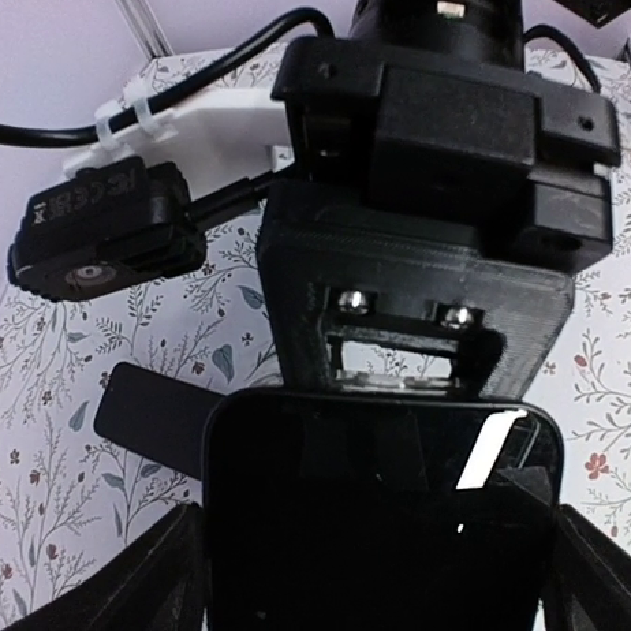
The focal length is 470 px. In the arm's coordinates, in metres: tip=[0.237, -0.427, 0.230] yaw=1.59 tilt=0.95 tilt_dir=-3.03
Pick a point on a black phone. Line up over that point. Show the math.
Black phone: at (365, 511)
Going straight down, the gripper lands at: (373, 532)
Offset right in the image ≈ 0.001 m
Offset up in the image ≈ 0.005 m
Image right, in the arm's axes = (cos(yaw), sin(yaw)) = (cos(1.59), sin(1.59)) = (-0.019, 1.000)
Image up, in the arm's axes = (-sin(yaw), cos(yaw)) = (-1.000, -0.019)
Move = offset right × image right + offset up × image up = 0.001 × (-0.019, 1.000) + 0.005 × (-1.000, -0.019) = (-0.005, 0.001) m
Goal = tip + move = (0.237, -0.427) + (-0.005, 0.001) = (0.232, -0.426) m
Length of the move = √((-0.005)² + 0.001²) = 0.005 m
Lined up before the move (within 0.02 m)? 0.005 < 0.02, so yes
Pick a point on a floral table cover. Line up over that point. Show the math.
Floral table cover: at (40, 500)
Going straight down, the gripper lands at: (373, 532)
Offset right in the image ≈ -0.341 m
Offset up in the image ≈ -0.008 m (measured parallel to the ground, though from here the point appears above the landing spot)
Image right, in the arm's axes = (cos(yaw), sin(yaw)) = (cos(1.59), sin(1.59)) = (-0.019, 1.000)
Image up, in the arm's axes = (-sin(yaw), cos(yaw)) = (-1.000, -0.019)
Move = offset right × image right + offset up × image up = -0.341 × (-0.019, 1.000) + (-0.008) × (-1.000, -0.019) = (0.014, -0.341) m
Goal = tip + move = (0.237, -0.427) + (0.014, -0.341) = (0.251, -0.768) m
Length of the move = √(0.014² + (-0.341)²) = 0.341 m
Lined up before the move (within 0.02 m)? 0.341 ≥ 0.02, so no
